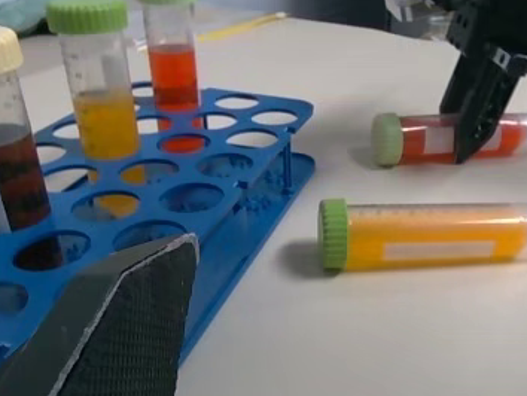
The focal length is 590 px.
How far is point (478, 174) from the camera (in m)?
0.38
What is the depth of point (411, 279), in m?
0.28
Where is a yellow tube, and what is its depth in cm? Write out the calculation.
Position in the image: (457, 234)
Edges: (435, 206), (435, 265)
Apparent size = 265 - 206 = 59 px
Physical size ≈ 2.9 cm
Distance = focal length * physical size / apparent size = 590 * 2.9 / 59 = 29.0 cm
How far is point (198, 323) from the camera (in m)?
0.25
